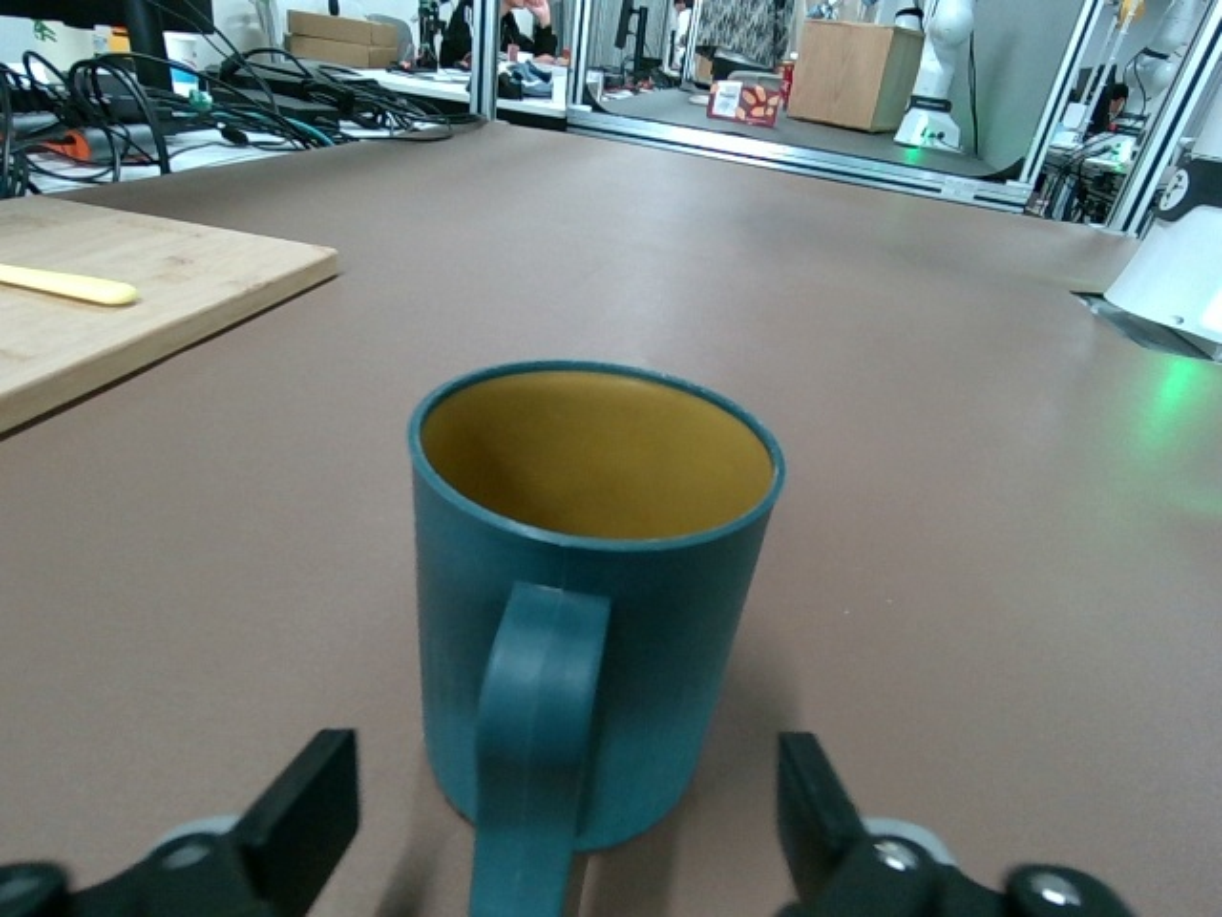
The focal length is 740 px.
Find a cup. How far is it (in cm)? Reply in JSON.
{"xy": [594, 595], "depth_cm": 13.0}
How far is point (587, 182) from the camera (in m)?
0.976
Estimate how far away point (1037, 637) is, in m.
0.268
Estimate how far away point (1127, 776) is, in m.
0.216
